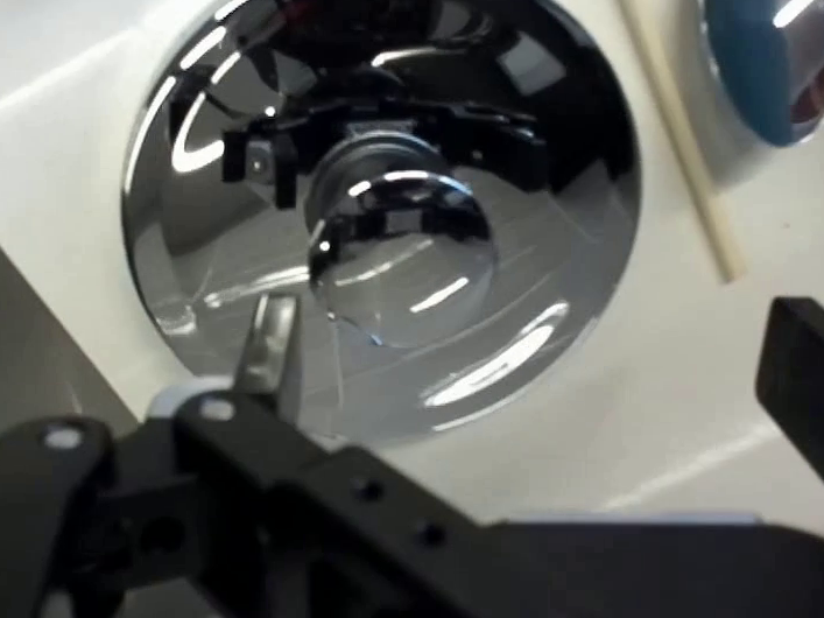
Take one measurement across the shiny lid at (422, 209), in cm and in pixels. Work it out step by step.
Real size ≈ 13.1 cm
Endpoints: (158, 81), (608, 300)
Size in pixels = √((608 - 158)² + (300 - 81)²) = 500 px
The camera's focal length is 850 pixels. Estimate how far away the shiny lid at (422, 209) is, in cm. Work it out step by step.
Depth = focal length × real size / size in pixels = 850 × 13.1 / 500 = 22.3 cm
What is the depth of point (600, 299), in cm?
23.5
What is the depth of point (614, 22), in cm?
20.9
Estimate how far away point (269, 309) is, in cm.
14.9
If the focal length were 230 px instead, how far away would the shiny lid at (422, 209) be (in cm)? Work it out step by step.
Depth = focal length × real size / size in pixels = 230 × 13.1 / 500 = 6.0 cm
